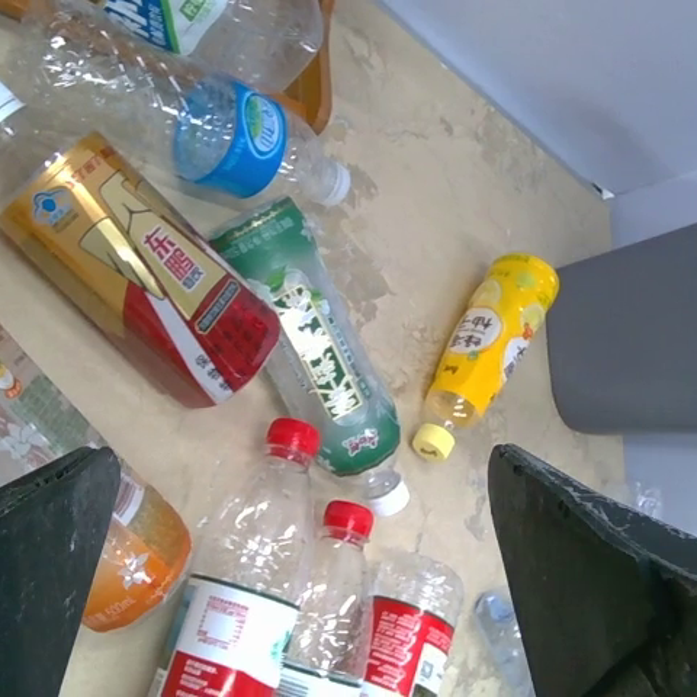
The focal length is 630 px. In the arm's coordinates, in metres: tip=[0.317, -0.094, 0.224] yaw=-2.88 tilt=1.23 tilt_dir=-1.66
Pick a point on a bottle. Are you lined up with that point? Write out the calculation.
Bottle: at (516, 294)
Going straight down, the gripper lands at: (2, 483)
Error right in the picture: about 0.383 m
Error up in the picture: about 0.174 m
Picture right, in the arm's axes = (cos(yaw), sin(yaw)) = (cos(-2.88), sin(-2.88)) = (-0.966, -0.259)
Picture up, in the arm's axes = (-sin(yaw), cos(yaw)) = (0.259, -0.966)
Move = error right * picture right + error up * picture up = 0.383 * (-0.966, -0.259) + 0.174 * (0.259, -0.966) = (-0.325, -0.267) m
Target = tip + move = (0.317, -0.094) + (-0.325, -0.267) = (-0.008, -0.361) m
Distance to move = sqrt((-0.325)^2 + (-0.267)^2) = 0.421 m
Lined up (within 0.02 m)? 0.421 >= 0.02, so no
